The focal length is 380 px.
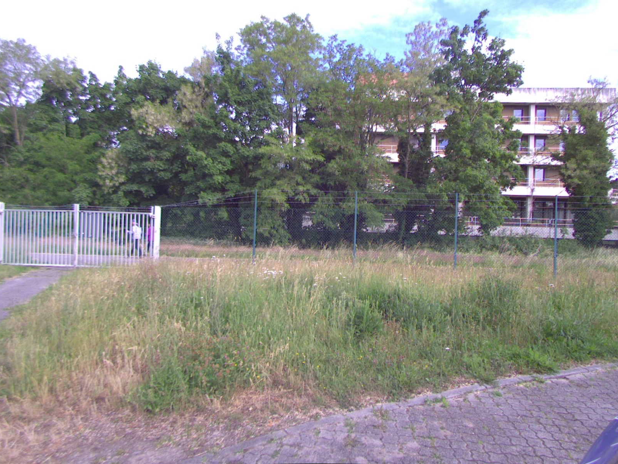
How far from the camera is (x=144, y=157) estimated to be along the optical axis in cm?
2300

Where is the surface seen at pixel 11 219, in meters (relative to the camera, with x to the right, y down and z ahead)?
(-9.59, -0.39, 12.60)

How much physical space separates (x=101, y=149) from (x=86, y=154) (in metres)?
5.21

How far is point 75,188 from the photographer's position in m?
23.1

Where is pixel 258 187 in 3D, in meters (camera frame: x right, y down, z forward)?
(-2.75, -2.36, 21.31)

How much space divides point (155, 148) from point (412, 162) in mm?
16959

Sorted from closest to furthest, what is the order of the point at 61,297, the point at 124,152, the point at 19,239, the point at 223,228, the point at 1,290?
the point at 61,297
the point at 1,290
the point at 19,239
the point at 124,152
the point at 223,228

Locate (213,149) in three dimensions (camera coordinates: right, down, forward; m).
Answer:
(-5.30, -4.37, 21.35)

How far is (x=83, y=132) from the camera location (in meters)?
28.2

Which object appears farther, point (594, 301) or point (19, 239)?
point (19, 239)

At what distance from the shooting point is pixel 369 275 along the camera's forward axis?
6.48 metres

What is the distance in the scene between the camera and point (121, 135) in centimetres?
2341

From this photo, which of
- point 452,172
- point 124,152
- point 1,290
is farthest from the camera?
point 452,172

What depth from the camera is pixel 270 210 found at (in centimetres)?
2185

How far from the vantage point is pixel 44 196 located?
23.5 m

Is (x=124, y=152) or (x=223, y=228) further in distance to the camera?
(x=223, y=228)

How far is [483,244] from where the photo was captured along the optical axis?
78.0ft

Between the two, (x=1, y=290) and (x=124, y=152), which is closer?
(x=1, y=290)

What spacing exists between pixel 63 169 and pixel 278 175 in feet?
46.1

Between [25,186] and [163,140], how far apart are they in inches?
341

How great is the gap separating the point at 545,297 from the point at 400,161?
2074 centimetres

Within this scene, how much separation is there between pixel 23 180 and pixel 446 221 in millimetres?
28516

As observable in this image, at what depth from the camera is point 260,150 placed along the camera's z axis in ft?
63.6
